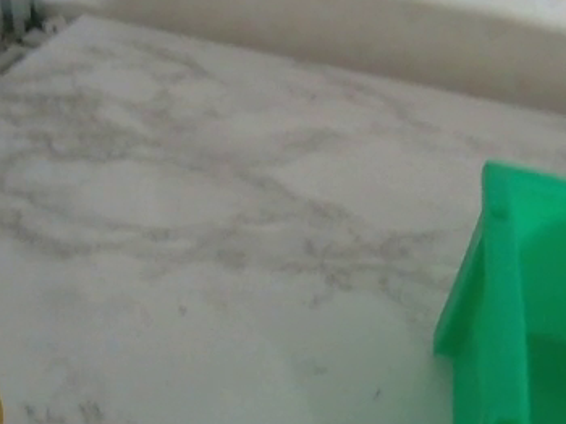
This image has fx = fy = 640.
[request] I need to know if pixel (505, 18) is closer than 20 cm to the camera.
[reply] no
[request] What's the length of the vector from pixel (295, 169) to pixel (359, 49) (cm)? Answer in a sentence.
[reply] distance from pixel (295, 169) to pixel (359, 49) is roughly 16.3 cm
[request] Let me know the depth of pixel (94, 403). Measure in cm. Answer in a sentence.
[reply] The camera is separated from pixel (94, 403) by 23.8 cm.
